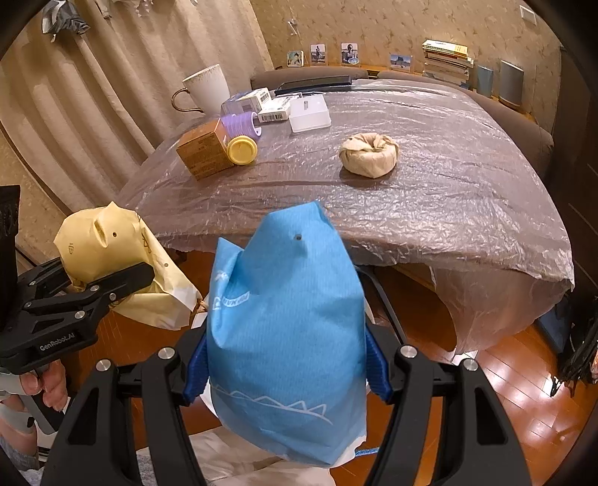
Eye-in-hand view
**How far from the camera would you say the white boxes at pixel (274, 108) is?**
About 12.7 in

**Give me the range from the camera to the crumpled blue paper bag at pixel (287, 336).**
About 3.0 in

**How far off is pixel (345, 344) from whoever took this picture?**
About 3.1 in

**Which object has the greater depth, pixel (355, 421) or pixel (450, 111)?**
Pixel (450, 111)

